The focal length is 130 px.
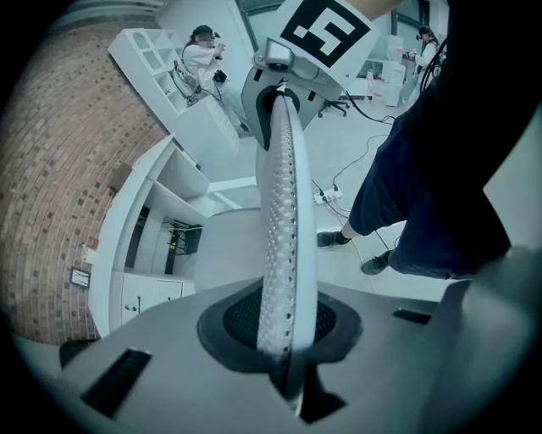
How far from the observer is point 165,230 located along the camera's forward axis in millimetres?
999

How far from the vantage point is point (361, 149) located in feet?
3.590

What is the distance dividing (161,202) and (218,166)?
921mm

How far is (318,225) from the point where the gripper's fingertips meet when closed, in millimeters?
841

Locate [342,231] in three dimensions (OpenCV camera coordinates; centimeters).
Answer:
(39.5, 9.5, 66.7)

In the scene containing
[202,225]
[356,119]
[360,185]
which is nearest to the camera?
[360,185]

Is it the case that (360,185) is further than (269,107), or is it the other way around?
(360,185)

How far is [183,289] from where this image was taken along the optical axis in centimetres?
64.7

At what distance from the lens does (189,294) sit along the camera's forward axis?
2.211ft

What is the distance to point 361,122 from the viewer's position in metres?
1.282

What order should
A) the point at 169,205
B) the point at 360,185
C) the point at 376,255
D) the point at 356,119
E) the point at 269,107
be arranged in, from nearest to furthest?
the point at 269,107, the point at 376,255, the point at 169,205, the point at 360,185, the point at 356,119

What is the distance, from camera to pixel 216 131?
117.2 centimetres

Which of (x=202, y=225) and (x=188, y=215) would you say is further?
(x=202, y=225)

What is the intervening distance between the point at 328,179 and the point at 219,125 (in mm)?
1227

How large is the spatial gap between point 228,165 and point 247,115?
4.858ft

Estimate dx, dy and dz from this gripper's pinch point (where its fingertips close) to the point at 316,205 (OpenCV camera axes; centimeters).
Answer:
(32.8, -12.7, 84.4)

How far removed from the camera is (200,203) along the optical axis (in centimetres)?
116.6

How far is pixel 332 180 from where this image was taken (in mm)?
1018

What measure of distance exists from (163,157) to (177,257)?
3.150ft

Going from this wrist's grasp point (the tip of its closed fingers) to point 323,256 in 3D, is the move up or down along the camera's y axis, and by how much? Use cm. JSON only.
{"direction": "down", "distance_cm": 22.0}

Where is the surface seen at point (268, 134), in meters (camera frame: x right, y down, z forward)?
(-0.006, -0.117, 0.167)

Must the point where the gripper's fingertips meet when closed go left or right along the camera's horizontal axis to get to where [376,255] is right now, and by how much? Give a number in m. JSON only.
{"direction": "right", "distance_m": 0.686}

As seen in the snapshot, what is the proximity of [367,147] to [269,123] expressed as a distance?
4.922ft

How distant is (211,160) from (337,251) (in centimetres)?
173.5

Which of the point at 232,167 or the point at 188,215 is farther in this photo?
the point at 232,167

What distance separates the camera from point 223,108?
1180mm

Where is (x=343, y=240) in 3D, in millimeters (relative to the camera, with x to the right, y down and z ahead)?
(419, 150, 694)
